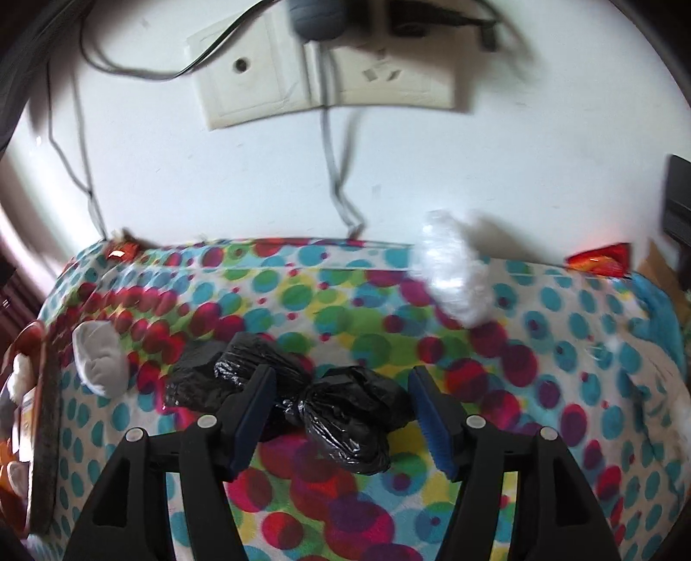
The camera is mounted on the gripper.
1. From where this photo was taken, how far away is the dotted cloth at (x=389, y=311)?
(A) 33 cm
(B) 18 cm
(B)
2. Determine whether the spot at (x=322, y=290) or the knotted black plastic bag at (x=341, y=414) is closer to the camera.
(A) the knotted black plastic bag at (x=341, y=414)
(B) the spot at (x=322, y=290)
(A)
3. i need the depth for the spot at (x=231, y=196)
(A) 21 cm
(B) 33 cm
(A)
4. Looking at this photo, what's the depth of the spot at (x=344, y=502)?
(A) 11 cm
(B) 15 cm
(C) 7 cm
(A)
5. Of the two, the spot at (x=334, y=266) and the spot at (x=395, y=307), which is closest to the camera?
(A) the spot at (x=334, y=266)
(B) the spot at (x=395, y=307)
(B)
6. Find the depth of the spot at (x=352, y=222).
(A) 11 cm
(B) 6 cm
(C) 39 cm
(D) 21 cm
(D)
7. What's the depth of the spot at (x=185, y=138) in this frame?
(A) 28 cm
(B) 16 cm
(B)
